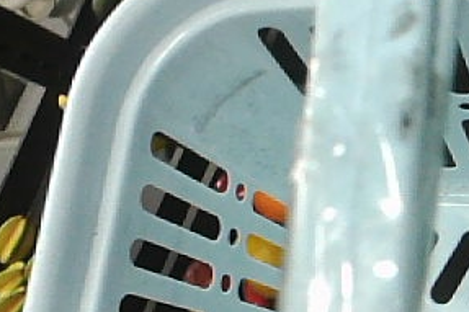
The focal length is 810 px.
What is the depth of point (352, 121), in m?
0.089
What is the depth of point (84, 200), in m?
0.220
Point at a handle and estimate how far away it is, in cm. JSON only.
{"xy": [363, 200], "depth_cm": 8.7}
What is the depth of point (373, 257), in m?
0.086
